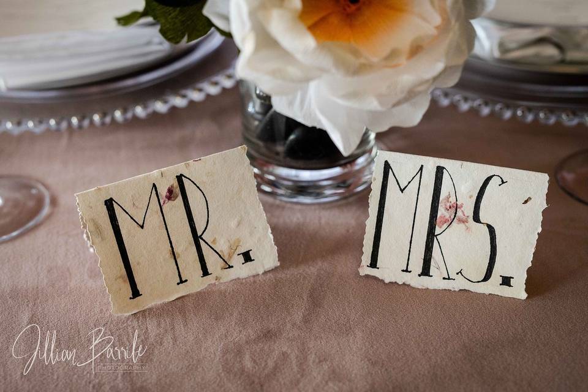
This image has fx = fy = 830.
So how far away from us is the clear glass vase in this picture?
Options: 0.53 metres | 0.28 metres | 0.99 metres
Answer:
0.53 metres
